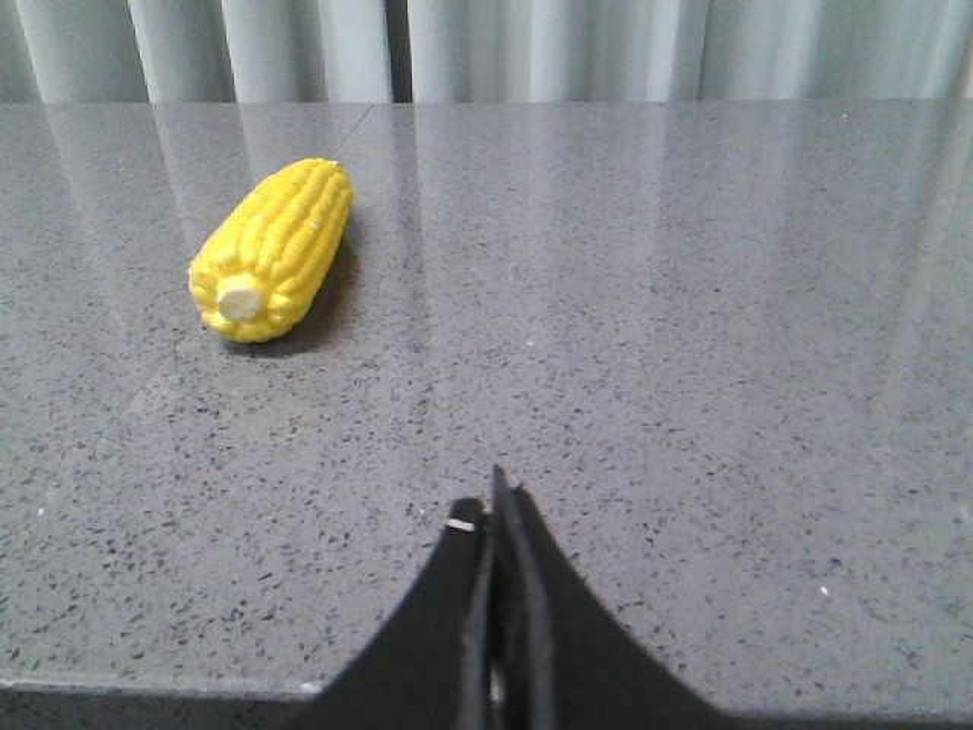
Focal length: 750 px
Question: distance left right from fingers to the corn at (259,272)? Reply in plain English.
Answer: The sideways correction needed to align the end effector with the corn at (259,272) is 90 millimetres to the left.

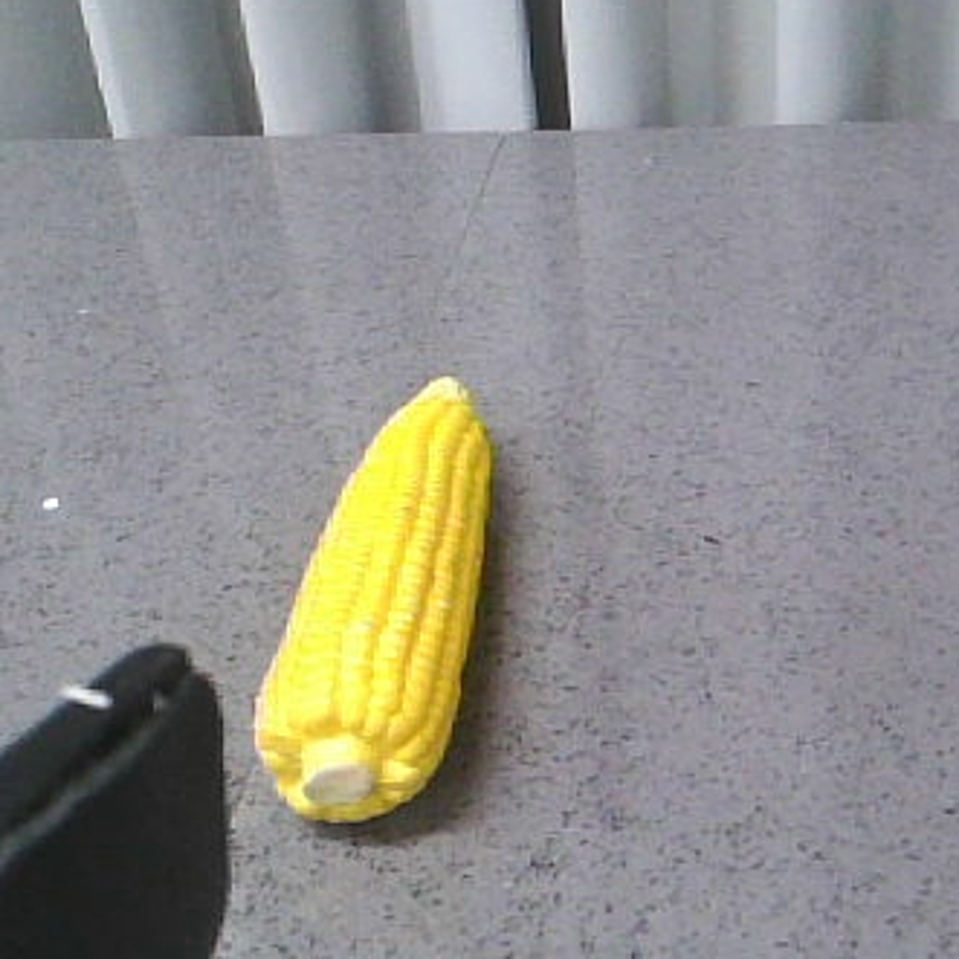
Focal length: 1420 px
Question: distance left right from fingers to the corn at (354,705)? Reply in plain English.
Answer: The sideways correction needed to align the end effector with the corn at (354,705) is 74 millimetres to the left.

